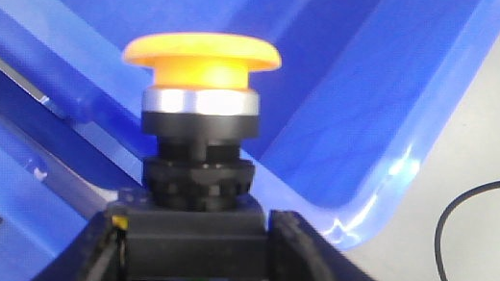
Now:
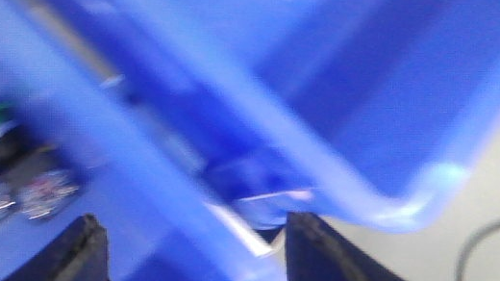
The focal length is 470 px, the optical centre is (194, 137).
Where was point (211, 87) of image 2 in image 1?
[100, 100]
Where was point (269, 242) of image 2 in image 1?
hidden
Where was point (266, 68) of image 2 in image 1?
hidden
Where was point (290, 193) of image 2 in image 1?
hidden
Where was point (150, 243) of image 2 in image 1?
hidden
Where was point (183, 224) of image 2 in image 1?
hidden
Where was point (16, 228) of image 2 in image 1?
out of view
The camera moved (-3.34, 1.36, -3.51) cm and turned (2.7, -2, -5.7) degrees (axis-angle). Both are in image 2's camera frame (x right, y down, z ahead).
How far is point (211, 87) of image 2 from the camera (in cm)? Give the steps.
Match in image 1: (100, 100)
Lens distortion: small
Without the rotation = (100, 100) rotated by (-2.7, 2, 5.7) degrees = (120, 114)
Disparity in x = 120 - 211 = -91 px
Pixels from centre = 120 - 194 = -74 px
Depth = (focal length * move right - pixels from centre * move ahead) / disparity = (470 * (-3.34) - (-74) * (-3.51)) / (-91) = (-1569.8 - 259.74) / (-91) = -1829.54 / (-91) = 20.1 cm
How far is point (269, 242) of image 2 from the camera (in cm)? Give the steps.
Match in image 1: hidden, so can't triangulate
Depth by eye ≈ 34.6 cm
